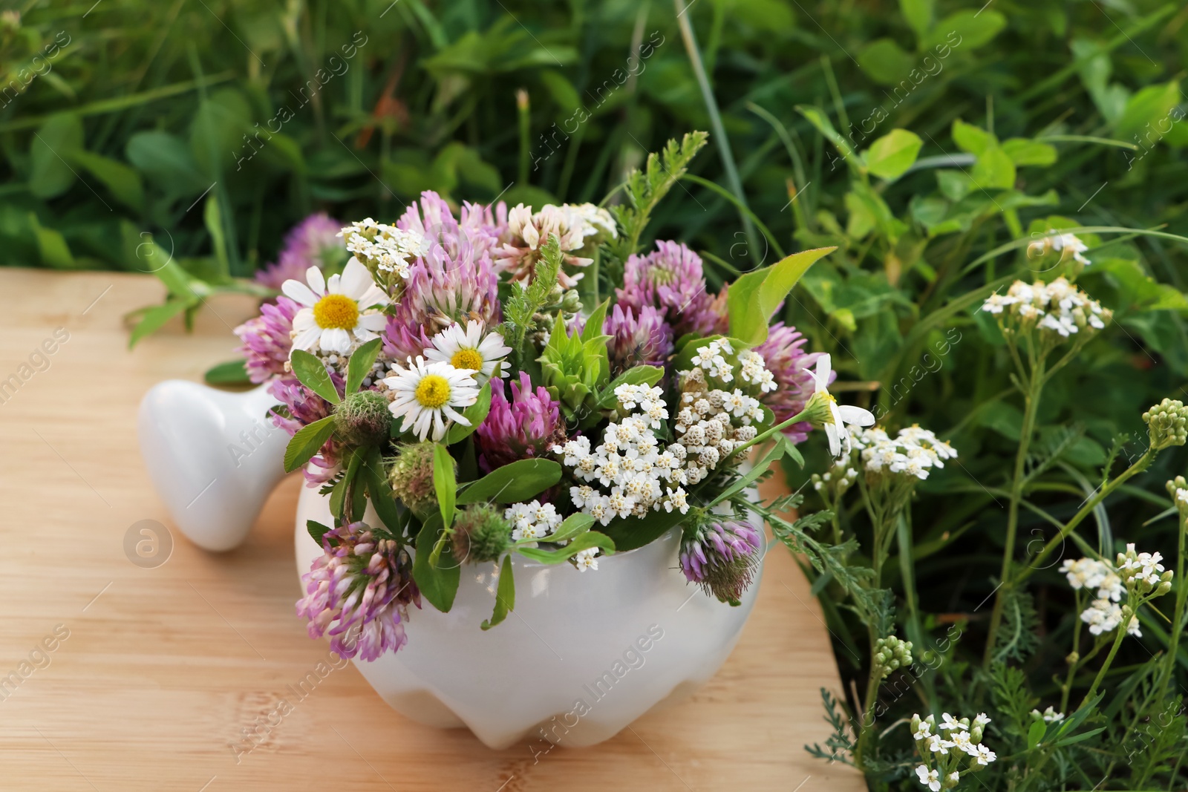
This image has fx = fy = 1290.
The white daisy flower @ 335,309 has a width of 0.023 m.
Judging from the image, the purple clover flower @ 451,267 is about 0.035 m long.
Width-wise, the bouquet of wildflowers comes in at 0.130 m.
